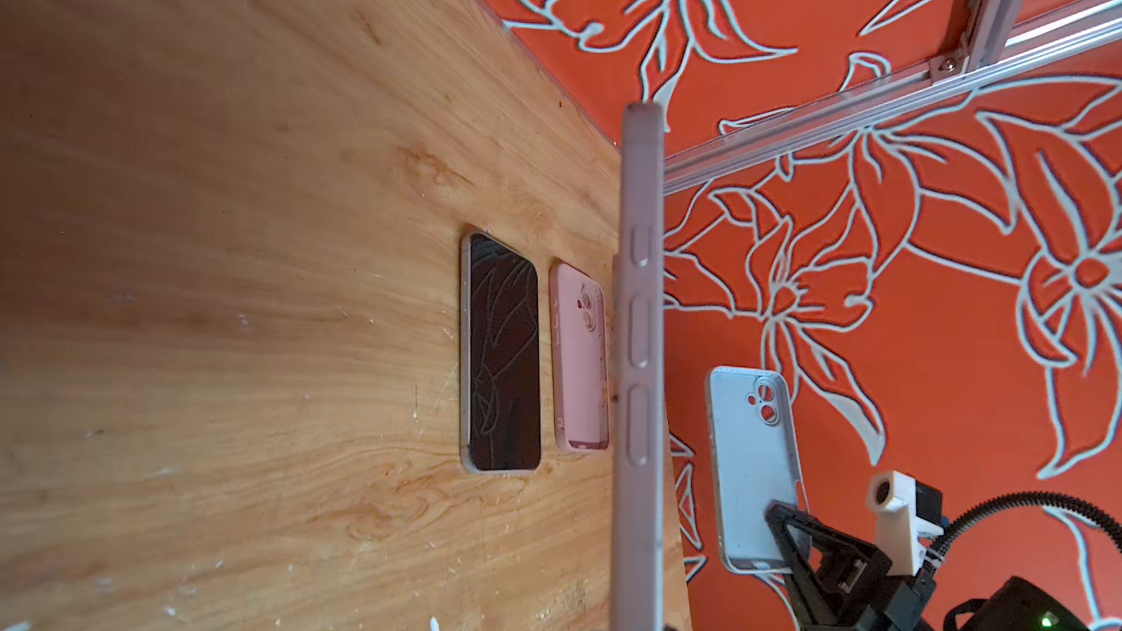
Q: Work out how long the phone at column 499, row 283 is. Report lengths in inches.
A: 5.8 in
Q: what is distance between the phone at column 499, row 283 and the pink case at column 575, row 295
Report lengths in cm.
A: 10.7 cm
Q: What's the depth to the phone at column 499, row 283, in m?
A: 0.327 m
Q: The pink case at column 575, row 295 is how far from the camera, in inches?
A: 16.7 in
